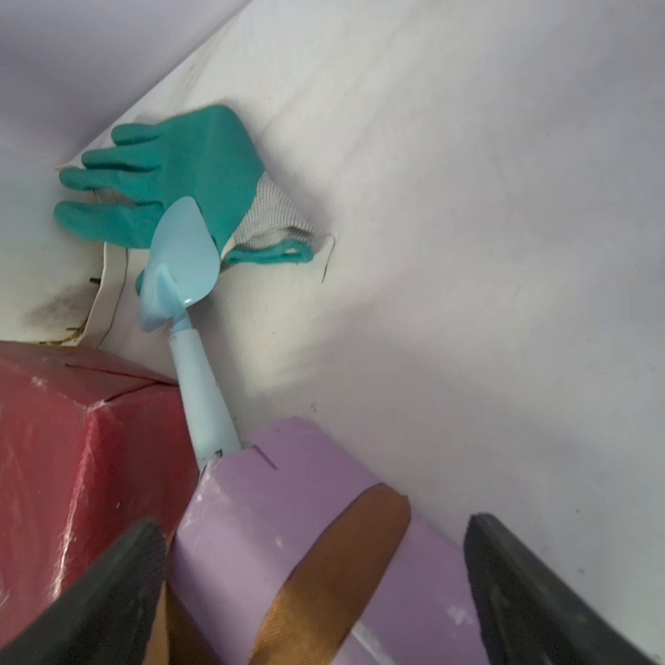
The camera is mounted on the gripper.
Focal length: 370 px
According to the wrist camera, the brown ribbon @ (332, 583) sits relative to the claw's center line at 2.2 cm down.
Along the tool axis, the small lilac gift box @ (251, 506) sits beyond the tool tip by 2.0 cm.
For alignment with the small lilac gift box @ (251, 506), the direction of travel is left.
